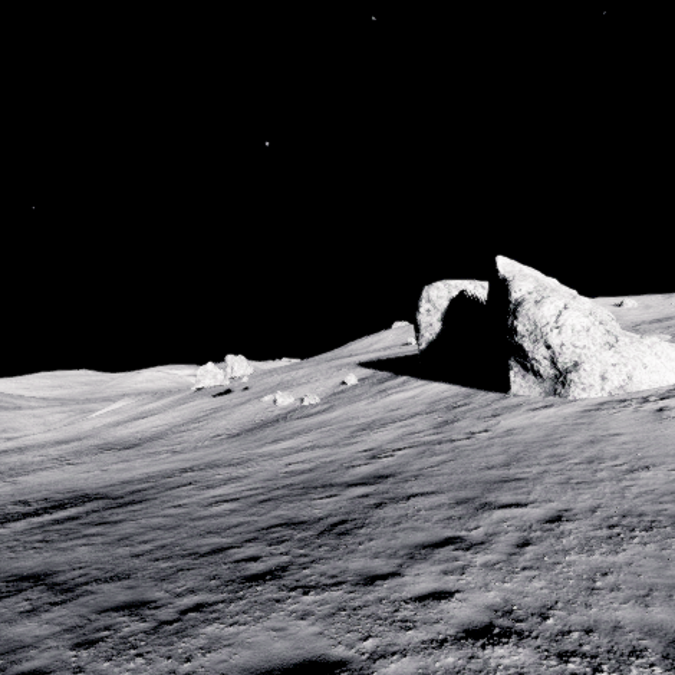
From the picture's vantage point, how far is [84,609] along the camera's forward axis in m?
7.60

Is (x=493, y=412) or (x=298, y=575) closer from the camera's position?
(x=298, y=575)

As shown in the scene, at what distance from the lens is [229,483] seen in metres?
17.5

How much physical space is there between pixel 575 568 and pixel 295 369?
68177 millimetres

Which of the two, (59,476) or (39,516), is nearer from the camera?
(39,516)

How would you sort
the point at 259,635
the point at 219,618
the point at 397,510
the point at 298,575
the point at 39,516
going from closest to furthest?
the point at 259,635 → the point at 219,618 → the point at 298,575 → the point at 397,510 → the point at 39,516

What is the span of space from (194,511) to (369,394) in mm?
22732

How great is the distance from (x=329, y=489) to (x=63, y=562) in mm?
7295

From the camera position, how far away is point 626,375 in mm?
19783

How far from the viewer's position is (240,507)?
1332 cm

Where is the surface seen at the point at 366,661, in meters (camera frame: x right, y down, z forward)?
(0.35, 3.91, 5.16)

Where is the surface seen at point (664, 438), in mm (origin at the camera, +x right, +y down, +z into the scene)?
(9407, 3036, 13447)

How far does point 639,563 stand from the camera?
6.86m

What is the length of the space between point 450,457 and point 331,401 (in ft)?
75.7

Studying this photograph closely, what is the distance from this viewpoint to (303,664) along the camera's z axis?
5.22 metres

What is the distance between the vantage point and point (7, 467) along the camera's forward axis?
41924 millimetres

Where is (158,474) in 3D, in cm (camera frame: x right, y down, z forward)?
(-960, 748, 2357)

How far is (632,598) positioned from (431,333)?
29.0m

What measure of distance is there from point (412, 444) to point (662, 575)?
11.7 m

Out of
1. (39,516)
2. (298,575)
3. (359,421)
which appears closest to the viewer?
(298,575)

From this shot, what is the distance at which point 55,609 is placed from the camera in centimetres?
779

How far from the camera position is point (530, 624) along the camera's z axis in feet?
18.4
